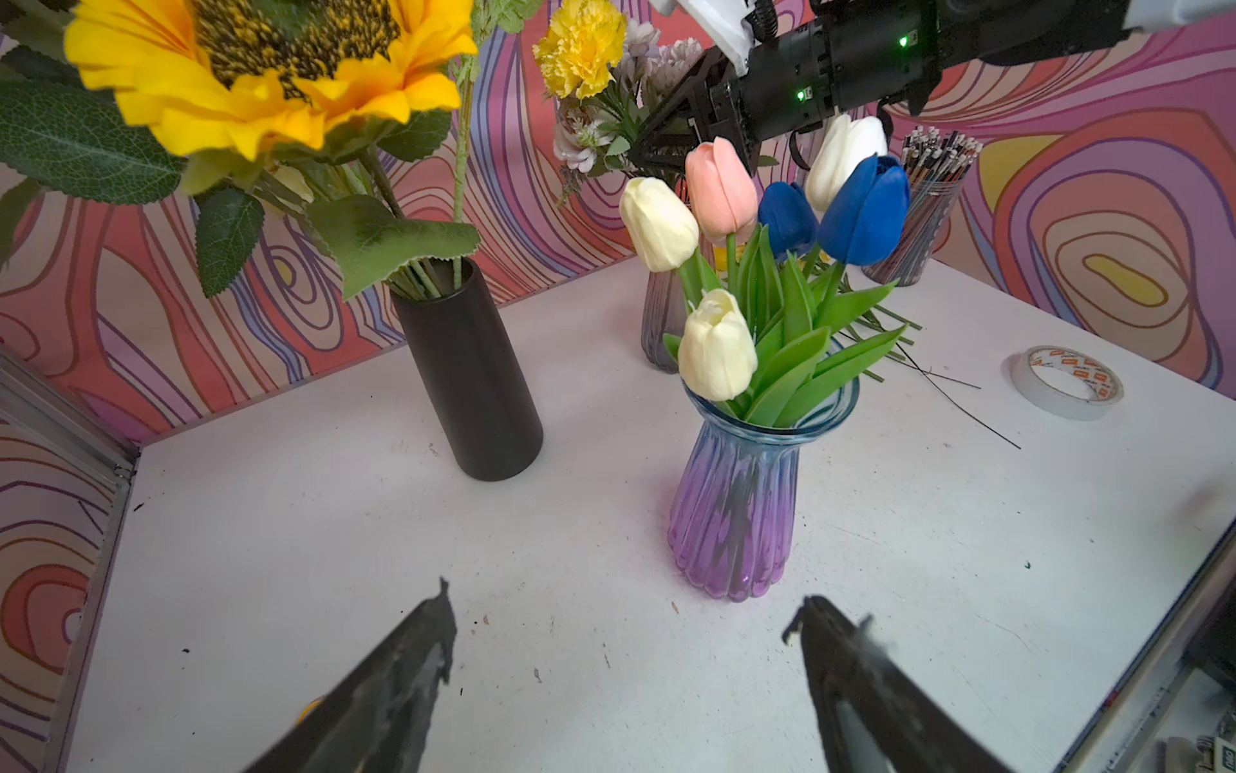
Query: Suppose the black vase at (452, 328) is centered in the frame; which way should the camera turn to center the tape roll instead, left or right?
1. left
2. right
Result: 2
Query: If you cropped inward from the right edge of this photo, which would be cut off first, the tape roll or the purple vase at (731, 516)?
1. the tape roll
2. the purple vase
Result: 1
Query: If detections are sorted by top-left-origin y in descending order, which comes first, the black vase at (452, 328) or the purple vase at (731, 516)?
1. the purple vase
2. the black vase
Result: 1
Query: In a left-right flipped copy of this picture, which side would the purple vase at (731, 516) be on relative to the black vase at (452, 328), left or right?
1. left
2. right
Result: 1
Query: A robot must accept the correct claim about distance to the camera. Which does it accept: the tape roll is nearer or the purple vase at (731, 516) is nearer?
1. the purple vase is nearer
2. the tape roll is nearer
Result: 1
